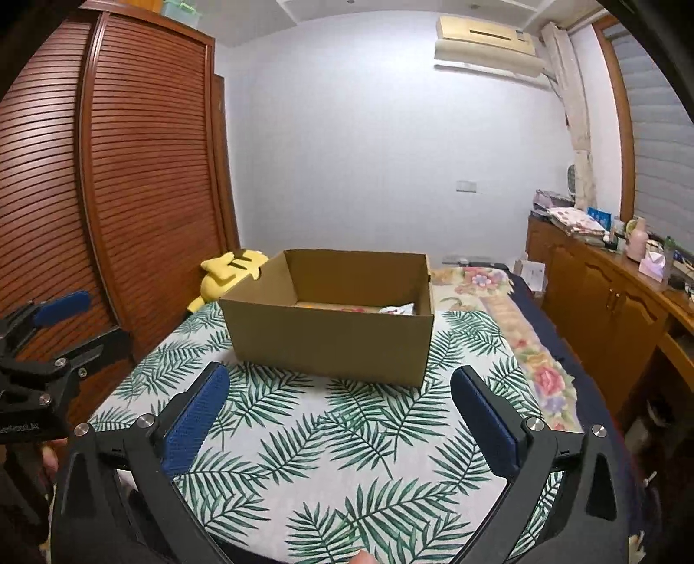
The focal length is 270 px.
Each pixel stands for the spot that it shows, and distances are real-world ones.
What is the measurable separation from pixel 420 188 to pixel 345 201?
1.976ft

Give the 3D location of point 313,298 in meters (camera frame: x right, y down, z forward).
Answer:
(-0.060, 0.024, 0.606)

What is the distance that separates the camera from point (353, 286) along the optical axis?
0.567 m

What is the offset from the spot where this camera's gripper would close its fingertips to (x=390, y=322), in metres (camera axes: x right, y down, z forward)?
(0.060, 0.006, 0.187)

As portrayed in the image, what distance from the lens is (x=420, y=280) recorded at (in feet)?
1.720

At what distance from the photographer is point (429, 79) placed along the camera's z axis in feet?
4.907

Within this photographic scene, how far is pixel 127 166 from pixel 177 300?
57.3cm

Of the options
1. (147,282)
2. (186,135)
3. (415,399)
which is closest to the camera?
(415,399)

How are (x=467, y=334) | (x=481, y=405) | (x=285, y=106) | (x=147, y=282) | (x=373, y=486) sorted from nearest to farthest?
(x=481, y=405), (x=373, y=486), (x=467, y=334), (x=147, y=282), (x=285, y=106)

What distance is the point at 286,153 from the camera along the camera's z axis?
1.970 metres

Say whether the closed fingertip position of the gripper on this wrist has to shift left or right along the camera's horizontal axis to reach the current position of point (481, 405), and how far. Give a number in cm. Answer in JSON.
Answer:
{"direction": "right", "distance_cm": 5.1}

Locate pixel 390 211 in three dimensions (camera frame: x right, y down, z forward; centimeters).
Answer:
(40.4, -60.5, 204.0)

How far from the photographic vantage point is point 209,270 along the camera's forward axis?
106.7 centimetres

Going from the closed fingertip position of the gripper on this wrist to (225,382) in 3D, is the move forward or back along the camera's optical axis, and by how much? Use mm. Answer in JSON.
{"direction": "back", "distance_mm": 24}

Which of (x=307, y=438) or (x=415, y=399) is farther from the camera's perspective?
(x=415, y=399)

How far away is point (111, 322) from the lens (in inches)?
25.58

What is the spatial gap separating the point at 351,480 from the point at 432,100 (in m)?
2.217

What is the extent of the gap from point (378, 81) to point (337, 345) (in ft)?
6.817

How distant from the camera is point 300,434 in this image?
296 mm

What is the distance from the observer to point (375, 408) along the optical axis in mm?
326

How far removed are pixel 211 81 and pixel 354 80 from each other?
1.159 meters

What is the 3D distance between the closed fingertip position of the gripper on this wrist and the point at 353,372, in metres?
0.258

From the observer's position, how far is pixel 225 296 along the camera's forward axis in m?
0.391

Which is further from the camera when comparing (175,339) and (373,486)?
(175,339)

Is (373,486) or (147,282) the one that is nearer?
(373,486)

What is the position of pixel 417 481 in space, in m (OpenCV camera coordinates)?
(0.084, 0.209, 0.223)

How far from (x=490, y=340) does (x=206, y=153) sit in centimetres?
134.1
